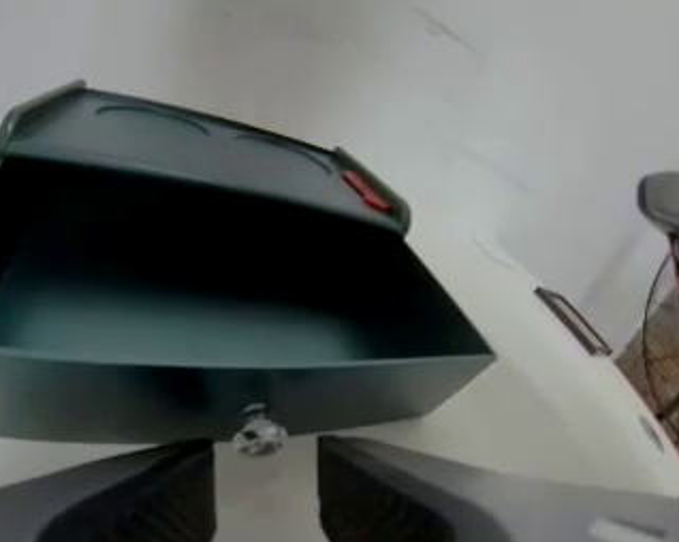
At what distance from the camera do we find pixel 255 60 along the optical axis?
1.227 feet

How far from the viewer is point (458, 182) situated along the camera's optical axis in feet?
2.029

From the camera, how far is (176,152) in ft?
0.469

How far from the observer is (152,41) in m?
0.308

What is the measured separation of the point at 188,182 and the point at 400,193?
1.624ft

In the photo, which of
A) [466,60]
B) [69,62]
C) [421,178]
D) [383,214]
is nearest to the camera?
[383,214]

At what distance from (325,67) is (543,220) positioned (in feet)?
2.194

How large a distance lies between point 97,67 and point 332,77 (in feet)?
1.032

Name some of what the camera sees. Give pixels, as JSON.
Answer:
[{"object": "small metal knob", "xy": [257, 432]}]

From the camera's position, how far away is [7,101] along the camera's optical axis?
25.5 centimetres

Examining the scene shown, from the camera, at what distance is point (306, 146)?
11.38 inches

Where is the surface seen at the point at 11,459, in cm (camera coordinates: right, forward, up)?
(-12.6, 7.3, -7.7)

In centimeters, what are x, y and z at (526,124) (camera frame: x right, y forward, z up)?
(37.6, 59.8, 28.4)

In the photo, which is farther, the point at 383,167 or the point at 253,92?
the point at 383,167

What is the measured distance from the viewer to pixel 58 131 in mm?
121

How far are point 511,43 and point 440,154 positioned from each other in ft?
0.766

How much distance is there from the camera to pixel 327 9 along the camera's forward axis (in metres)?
0.368

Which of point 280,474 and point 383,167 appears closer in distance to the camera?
point 280,474
